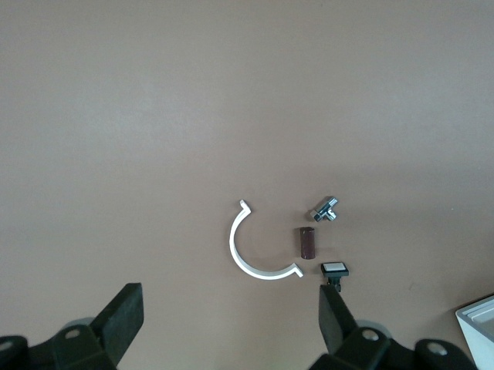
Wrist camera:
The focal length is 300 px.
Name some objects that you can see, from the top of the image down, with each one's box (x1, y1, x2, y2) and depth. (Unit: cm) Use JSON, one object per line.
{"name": "shiny metal connector", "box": [310, 197, 338, 222], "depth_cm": 59.7}
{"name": "white curved plastic part", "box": [229, 200, 303, 280], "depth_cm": 61.5}
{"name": "dark brown cylinder", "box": [299, 227, 316, 259], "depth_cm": 60.1}
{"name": "black plastic part", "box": [320, 262, 349, 292], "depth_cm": 61.0}

